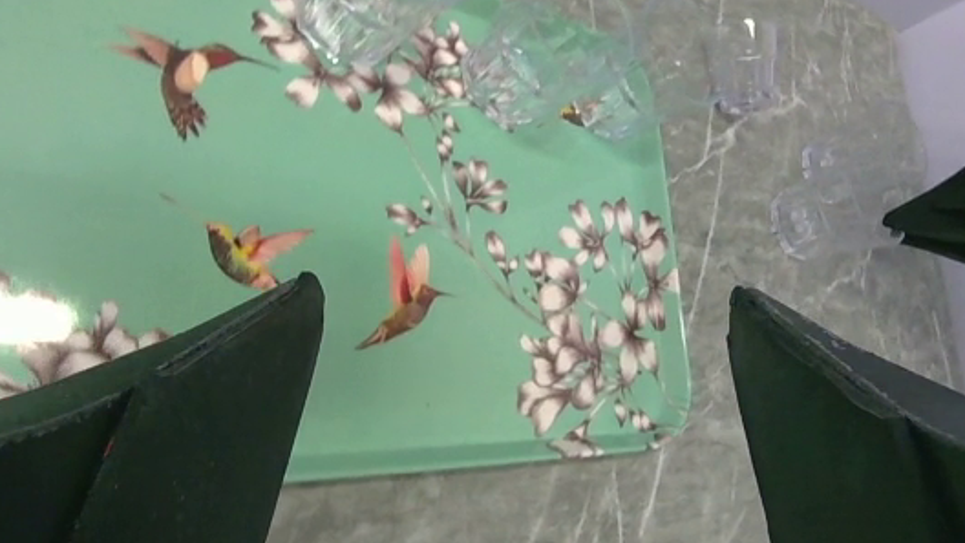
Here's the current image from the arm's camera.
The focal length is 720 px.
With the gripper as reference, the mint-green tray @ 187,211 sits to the left.
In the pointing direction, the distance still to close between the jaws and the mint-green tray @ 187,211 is 5.5 in.
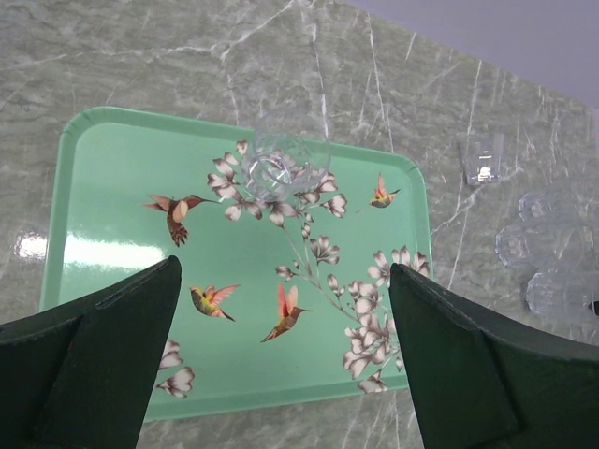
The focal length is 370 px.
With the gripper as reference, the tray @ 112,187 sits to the left.
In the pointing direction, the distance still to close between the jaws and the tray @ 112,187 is 7.3 in.
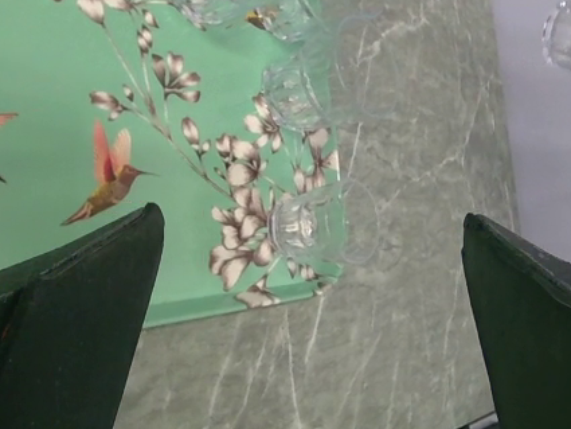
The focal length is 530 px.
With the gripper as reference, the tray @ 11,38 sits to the left.
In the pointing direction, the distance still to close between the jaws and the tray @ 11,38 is 6.3 in.
